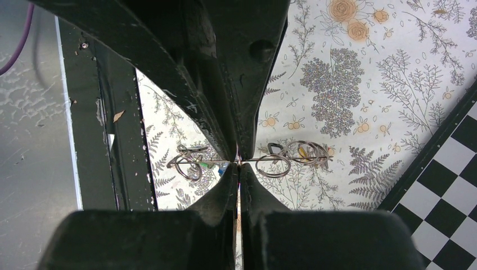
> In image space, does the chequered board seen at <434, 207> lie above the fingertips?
no
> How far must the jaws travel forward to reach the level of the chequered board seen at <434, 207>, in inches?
1.8 in
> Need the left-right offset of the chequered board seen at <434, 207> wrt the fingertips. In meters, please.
0.246 m to the right
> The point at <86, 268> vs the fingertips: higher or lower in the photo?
lower
